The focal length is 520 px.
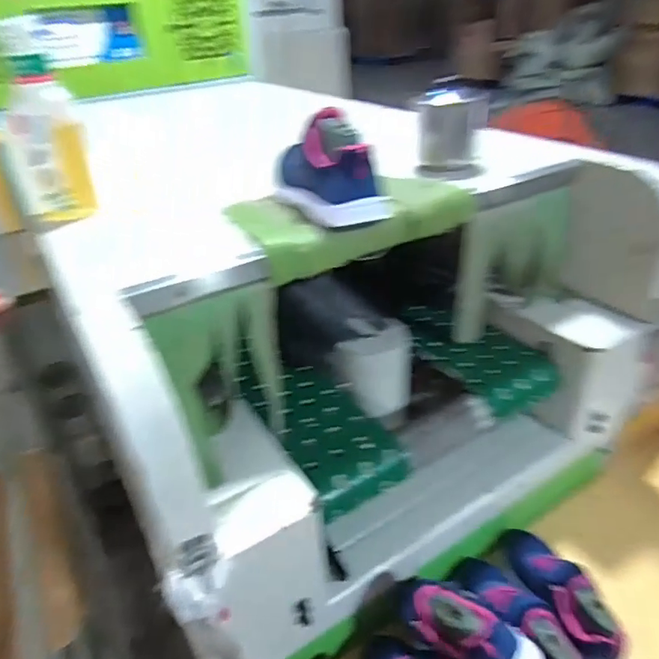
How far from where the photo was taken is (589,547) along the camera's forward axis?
0.77 meters

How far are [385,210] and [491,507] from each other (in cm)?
44.6

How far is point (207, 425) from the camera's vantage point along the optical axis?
1.851 feet

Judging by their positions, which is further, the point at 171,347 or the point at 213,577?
the point at 171,347

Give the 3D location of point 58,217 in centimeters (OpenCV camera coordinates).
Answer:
(-32.6, -13.5, 62.9)

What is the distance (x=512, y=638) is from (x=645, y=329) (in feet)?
1.49

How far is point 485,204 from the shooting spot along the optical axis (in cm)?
68.0

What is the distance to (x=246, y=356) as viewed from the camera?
56.8 centimetres

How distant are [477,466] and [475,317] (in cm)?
21.3

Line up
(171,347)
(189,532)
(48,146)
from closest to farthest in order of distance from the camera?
(189,532) → (171,347) → (48,146)

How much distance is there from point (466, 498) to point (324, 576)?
0.838 feet

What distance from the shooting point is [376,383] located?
0.74 m

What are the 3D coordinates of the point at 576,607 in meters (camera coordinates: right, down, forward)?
(0.297, 0.335, 0.630)

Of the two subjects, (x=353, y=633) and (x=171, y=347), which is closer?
(x=171, y=347)

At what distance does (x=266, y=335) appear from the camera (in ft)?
1.84

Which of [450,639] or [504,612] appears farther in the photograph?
[504,612]

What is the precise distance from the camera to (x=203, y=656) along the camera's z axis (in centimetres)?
50.3

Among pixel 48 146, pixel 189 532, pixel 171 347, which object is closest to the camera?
pixel 189 532

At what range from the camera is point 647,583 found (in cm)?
71.6

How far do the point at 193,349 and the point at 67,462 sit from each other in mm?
785

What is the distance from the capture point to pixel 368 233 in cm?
56.7

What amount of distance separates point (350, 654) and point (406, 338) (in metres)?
0.41

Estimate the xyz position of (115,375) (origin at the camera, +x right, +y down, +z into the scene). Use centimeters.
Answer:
(-15.2, 3.3, 37.2)
